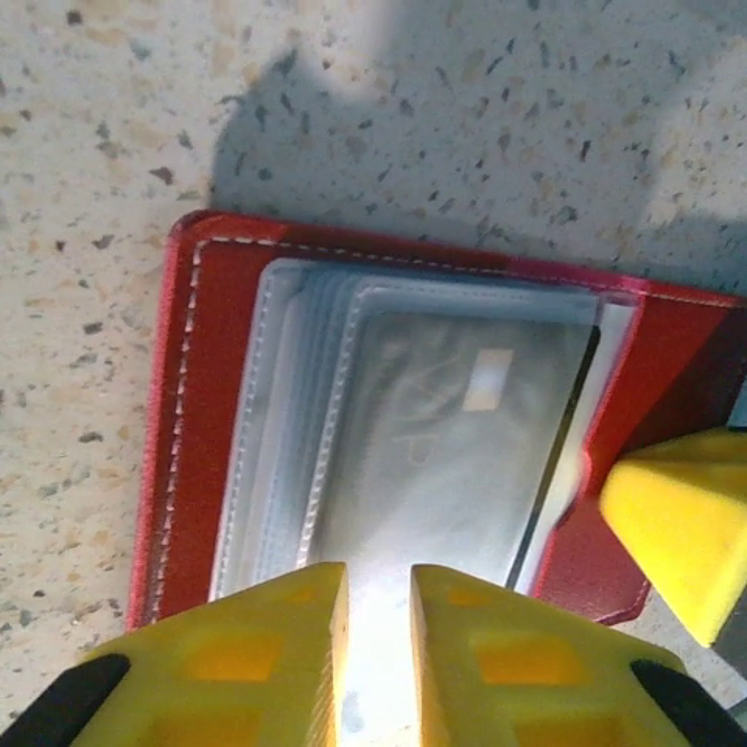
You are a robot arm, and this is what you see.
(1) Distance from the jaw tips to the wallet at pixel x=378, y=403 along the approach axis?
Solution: 11 mm.
